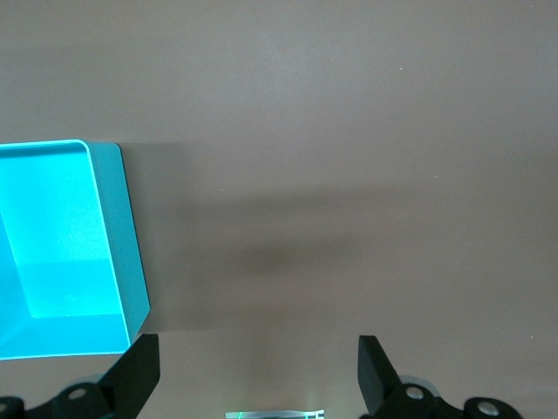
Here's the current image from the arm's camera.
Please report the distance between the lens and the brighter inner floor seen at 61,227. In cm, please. 56.6 cm
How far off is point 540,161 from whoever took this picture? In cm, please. 52.0 cm
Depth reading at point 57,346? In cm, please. 54.3 cm
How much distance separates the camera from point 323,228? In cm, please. 55.7 cm
